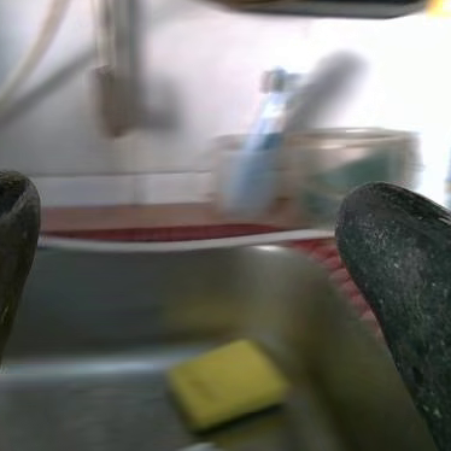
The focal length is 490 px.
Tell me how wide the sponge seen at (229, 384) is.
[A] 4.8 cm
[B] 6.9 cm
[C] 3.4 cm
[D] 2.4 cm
[B] 6.9 cm
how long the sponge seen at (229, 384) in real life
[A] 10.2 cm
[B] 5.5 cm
[A] 10.2 cm
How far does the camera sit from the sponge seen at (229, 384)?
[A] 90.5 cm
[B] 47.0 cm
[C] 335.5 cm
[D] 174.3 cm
[B] 47.0 cm
